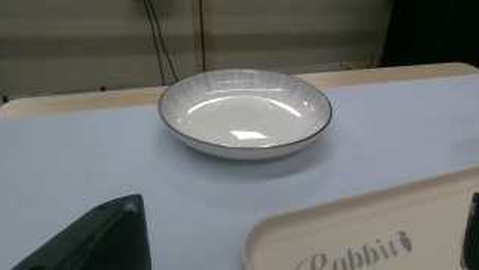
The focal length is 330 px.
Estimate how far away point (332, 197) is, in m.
0.297
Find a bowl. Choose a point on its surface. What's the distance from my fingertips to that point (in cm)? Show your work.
Where the fingertips would meet: at (300, 206), depth ≈ 11.4 cm
Bowl: at (247, 114), depth ≈ 38.7 cm
Forward = object depth − fingertip depth = 38.7 − 11.4 = 27.3 cm
Right of the fingertips ≈ -3.9 cm
Down from the fingertips ≈ -8.9 cm
Distance = √(forward² + right² + down²) = √(27.3² + (-3.9)² + (-8.9)²) = 29.0 cm
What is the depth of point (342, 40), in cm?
162.7
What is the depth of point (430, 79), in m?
0.520
